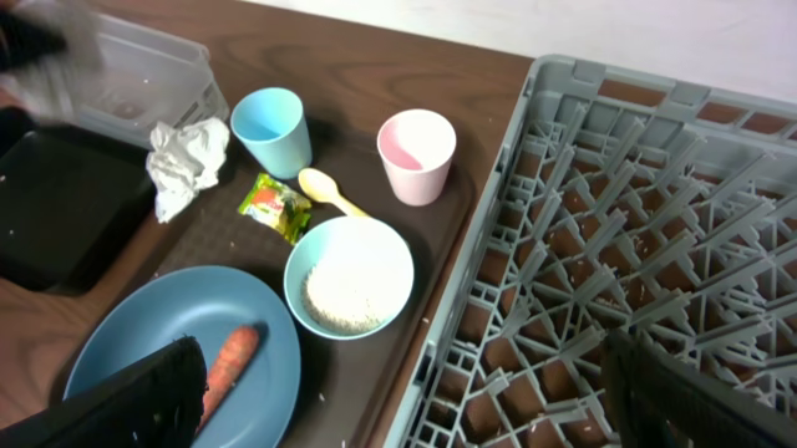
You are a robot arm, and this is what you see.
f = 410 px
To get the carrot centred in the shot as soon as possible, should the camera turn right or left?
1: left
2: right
1
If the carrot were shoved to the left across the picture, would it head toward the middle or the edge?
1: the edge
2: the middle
1
